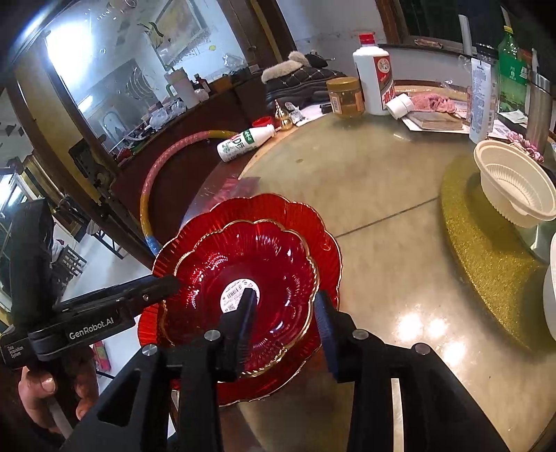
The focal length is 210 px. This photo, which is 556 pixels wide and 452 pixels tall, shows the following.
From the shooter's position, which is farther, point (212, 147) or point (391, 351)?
point (212, 147)

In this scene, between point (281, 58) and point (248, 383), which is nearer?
point (248, 383)

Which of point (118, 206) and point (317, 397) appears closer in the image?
point (317, 397)

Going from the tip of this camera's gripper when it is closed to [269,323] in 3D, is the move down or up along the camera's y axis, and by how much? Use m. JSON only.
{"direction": "down", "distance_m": 0.035}

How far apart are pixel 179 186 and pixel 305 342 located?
109.9 cm

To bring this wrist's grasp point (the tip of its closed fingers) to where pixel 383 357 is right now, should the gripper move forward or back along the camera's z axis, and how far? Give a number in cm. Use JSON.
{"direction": "back", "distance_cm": 6.6}

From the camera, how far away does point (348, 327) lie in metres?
0.086

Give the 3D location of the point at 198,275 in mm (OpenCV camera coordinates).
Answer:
(-94, 41, 222)

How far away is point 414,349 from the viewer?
6.4 centimetres

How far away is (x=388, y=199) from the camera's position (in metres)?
0.262

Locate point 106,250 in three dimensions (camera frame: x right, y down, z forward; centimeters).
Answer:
(-229.1, 15.0, 206.8)

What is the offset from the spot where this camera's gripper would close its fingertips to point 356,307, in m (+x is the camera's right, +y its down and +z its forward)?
(0.072, 0.031, 0.069)

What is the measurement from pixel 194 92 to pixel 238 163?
89.3 cm

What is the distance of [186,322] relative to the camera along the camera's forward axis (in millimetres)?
187

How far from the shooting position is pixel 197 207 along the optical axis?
0.411m

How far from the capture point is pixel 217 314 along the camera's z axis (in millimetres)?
198

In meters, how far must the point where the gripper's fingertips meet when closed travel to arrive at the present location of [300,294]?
0.045

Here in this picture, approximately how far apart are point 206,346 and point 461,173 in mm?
347

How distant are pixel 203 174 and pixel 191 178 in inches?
2.86

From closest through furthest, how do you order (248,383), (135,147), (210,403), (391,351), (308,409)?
(210,403) → (391,351) → (248,383) → (308,409) → (135,147)

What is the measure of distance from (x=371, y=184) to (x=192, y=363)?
0.999 feet

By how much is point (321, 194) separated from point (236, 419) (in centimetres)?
31.1

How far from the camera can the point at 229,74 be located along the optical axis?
3.327 feet

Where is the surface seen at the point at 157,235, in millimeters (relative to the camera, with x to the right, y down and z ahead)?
(-656, -17, 974)

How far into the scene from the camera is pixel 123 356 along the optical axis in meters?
1.075

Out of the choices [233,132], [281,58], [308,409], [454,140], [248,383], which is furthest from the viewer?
[281,58]

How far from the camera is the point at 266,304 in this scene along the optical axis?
18.7 cm
